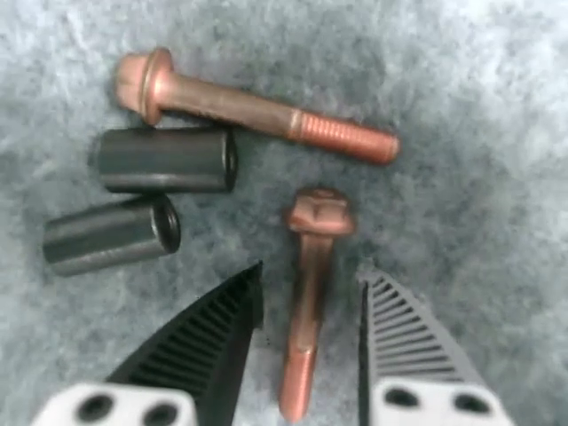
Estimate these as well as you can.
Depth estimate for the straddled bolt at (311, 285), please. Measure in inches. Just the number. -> 4.5
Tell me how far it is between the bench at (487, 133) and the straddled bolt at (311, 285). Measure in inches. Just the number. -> 2.4
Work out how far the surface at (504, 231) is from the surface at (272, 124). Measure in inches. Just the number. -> 2.6
